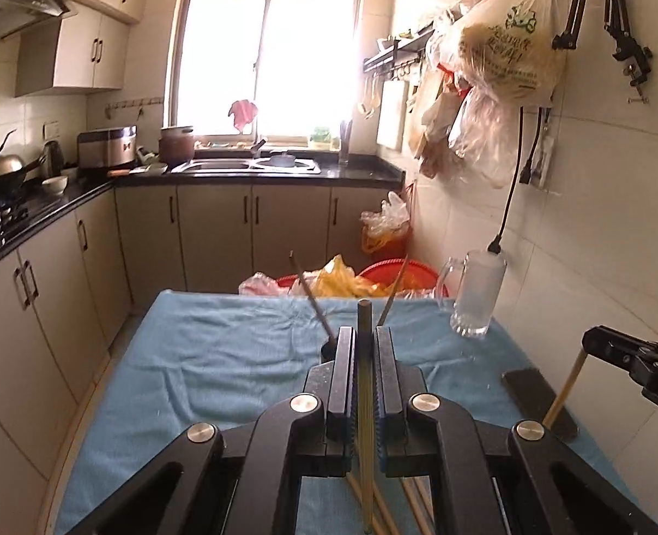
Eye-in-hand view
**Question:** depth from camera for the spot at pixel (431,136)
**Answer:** approx. 98.5 centimeters

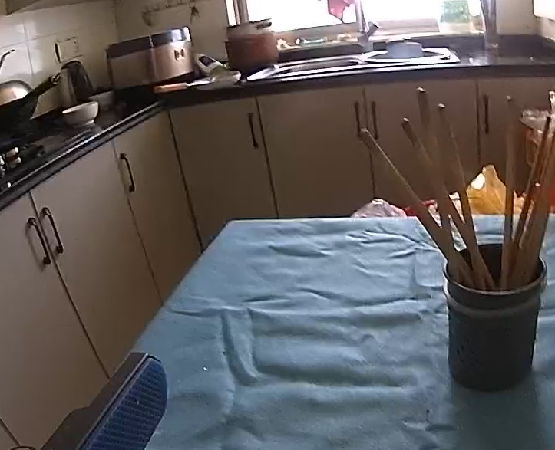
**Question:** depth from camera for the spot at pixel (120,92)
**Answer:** approx. 171.8 centimeters

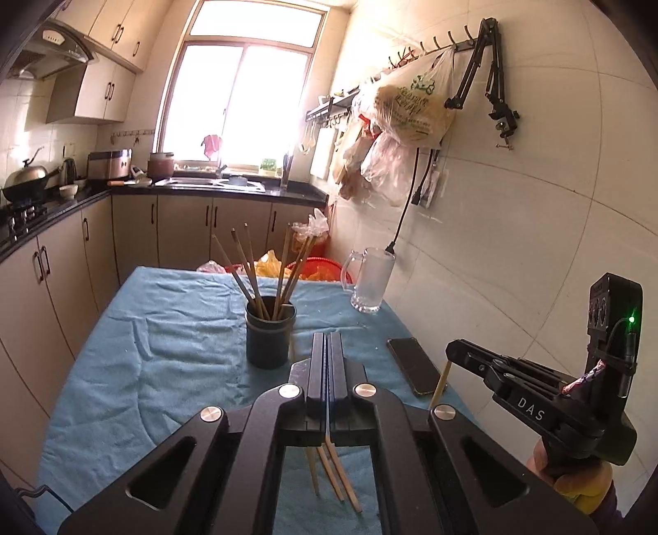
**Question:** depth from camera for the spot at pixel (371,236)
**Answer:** approx. 103.6 centimeters

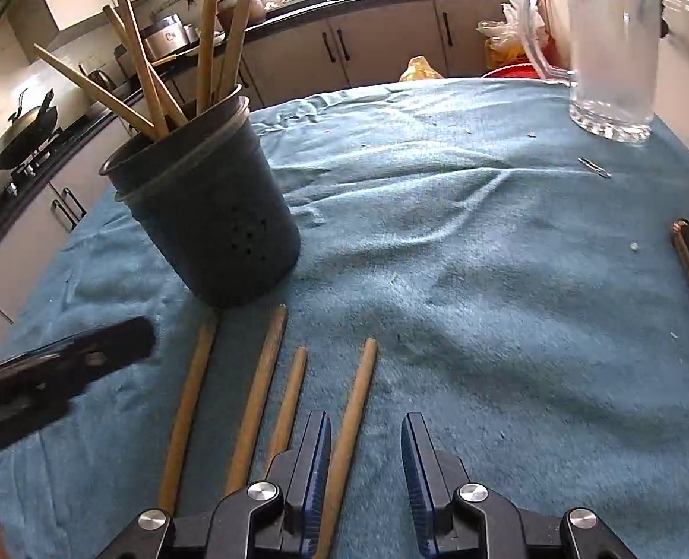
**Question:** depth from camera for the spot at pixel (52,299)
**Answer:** approx. 29.6 centimeters

